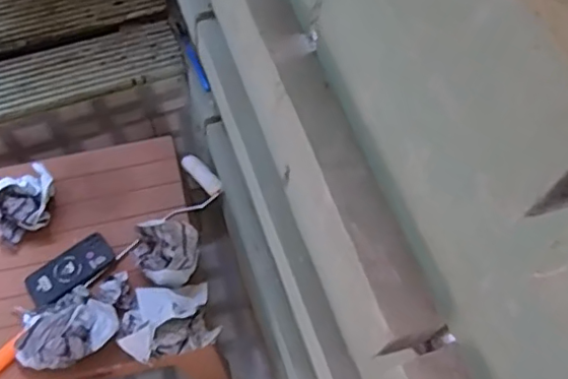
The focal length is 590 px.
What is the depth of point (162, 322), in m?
1.004
